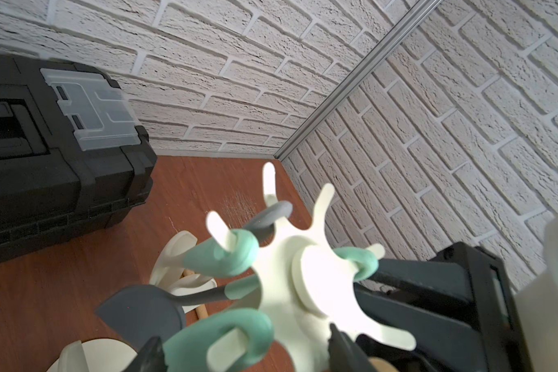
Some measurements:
How far are the gripper fingertips from the black toolbox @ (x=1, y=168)? Give it in mm. Format: JSON
Answer: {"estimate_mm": 314}
